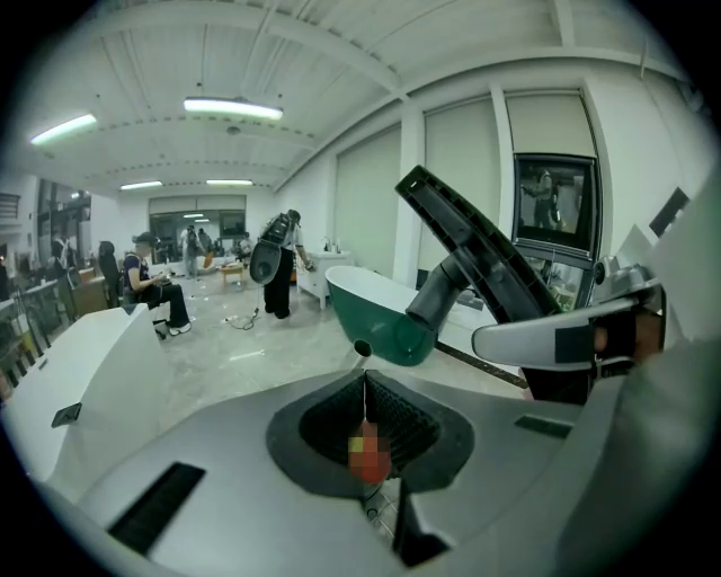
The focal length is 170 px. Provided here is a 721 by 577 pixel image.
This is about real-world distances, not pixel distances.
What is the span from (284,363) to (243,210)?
5224mm

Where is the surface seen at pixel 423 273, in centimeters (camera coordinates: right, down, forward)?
(73.8, -15.1, 202.3)

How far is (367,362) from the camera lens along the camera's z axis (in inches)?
54.34

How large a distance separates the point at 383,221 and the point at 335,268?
0.906 meters

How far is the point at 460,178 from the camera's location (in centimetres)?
134.3

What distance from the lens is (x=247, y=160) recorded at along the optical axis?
2971 mm

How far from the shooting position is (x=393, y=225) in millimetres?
2013

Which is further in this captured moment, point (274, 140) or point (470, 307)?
point (274, 140)

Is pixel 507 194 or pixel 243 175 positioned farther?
pixel 243 175

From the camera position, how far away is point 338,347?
155.9 cm

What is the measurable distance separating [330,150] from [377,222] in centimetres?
179.4

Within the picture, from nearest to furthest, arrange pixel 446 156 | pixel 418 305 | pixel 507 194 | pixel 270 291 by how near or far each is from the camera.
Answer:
pixel 418 305
pixel 507 194
pixel 446 156
pixel 270 291

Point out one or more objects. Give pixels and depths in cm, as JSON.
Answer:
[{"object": "dark green bathtub", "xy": [389, 316], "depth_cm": 124.5}, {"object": "nozzle", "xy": [484, 253], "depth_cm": 12.9}]

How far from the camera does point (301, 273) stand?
2724 millimetres

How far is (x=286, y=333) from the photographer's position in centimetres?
171.8

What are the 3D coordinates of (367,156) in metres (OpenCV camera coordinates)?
(0.071, -1.912, 2.152)

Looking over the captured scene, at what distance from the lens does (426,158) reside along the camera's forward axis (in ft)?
5.055

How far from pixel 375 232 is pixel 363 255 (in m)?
0.396
